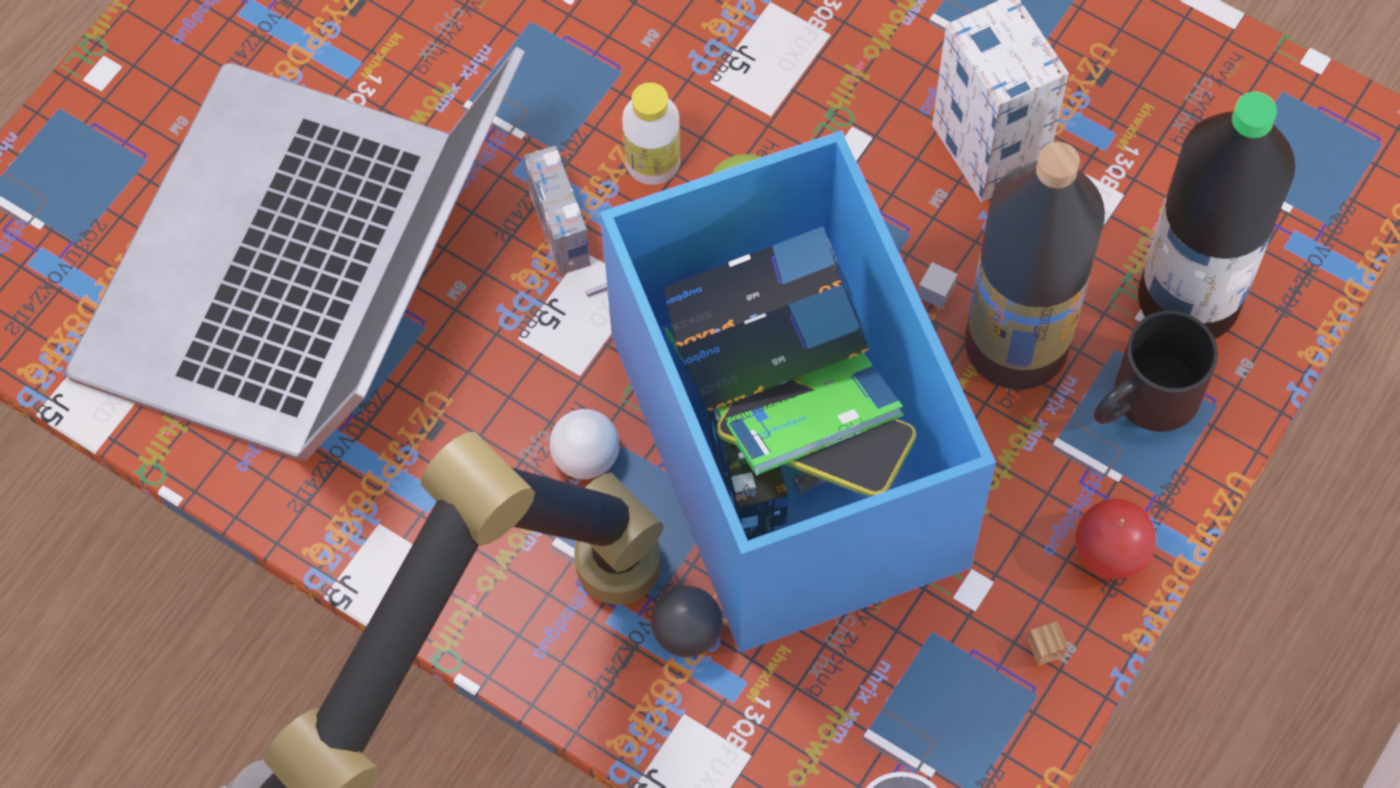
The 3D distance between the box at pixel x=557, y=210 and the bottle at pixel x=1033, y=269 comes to 0.42 meters.
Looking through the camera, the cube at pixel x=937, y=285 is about 2.24 meters away.
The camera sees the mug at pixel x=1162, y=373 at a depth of 2.23 meters.
